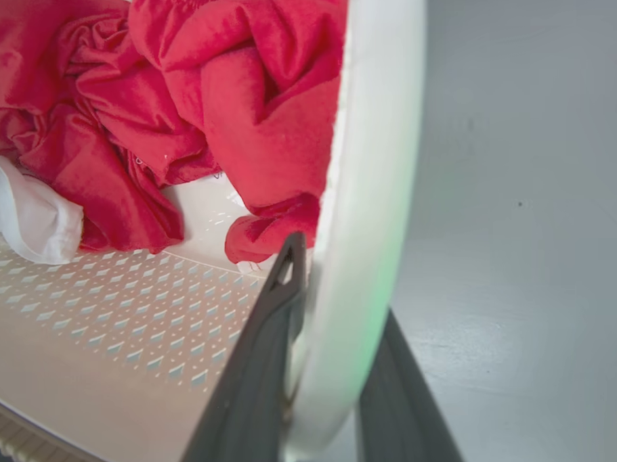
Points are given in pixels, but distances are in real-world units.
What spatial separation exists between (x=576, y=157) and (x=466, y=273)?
0.306 feet

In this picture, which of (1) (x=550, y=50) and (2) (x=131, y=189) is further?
(2) (x=131, y=189)

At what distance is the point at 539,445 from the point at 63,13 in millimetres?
449

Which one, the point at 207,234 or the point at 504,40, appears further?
the point at 207,234

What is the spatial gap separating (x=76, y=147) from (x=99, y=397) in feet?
0.584

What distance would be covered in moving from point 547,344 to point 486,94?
0.551ft

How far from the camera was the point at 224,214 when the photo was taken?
25.5cm

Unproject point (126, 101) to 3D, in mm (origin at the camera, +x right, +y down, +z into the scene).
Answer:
(-125, -90, 225)

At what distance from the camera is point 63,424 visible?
0.143 meters

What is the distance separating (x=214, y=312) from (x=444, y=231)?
0.160 metres

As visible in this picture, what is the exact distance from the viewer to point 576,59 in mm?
171

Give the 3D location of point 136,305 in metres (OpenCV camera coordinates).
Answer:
(-0.114, 0.049, 0.221)

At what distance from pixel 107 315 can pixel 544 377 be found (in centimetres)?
29.4

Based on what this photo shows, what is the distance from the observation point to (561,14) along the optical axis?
168 mm

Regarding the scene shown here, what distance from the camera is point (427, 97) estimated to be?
0.652 feet

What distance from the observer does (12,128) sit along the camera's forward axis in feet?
0.737

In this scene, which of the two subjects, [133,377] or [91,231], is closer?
[133,377]

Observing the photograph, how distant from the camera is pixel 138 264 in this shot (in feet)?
0.846

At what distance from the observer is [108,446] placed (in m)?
0.138

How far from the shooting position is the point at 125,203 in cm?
25.0

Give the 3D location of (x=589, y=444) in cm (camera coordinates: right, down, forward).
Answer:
(20.2, 15.5, 22.7)
